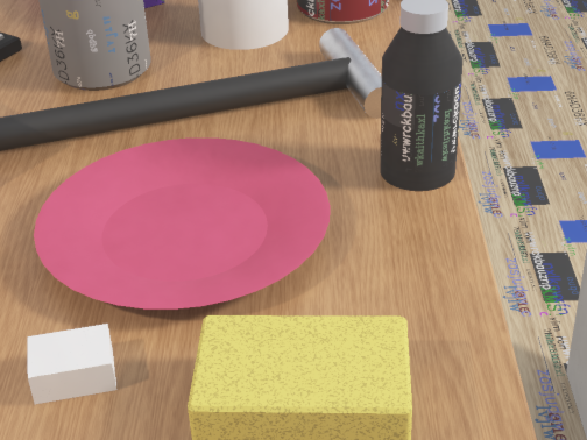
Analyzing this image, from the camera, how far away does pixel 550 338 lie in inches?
69.36

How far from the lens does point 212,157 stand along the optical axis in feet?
2.39

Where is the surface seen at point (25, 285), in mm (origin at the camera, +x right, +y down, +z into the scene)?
(-167, 41, 638)

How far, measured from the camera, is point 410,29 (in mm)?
653

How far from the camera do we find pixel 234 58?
2.890 feet

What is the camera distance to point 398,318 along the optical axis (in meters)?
0.55

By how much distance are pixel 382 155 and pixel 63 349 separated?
0.879 feet

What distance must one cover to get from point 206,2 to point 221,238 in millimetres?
296

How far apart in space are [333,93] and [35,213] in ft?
0.85

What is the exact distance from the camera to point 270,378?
0.52 meters

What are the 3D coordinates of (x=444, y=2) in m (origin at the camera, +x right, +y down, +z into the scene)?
(0.096, -0.138, 0.657)

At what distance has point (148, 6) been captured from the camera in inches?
38.31

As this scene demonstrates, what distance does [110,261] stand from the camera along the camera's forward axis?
25.50 inches

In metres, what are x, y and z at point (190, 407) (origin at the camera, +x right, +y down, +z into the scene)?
(-0.050, 0.092, 0.503)

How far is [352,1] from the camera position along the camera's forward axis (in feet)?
2.99
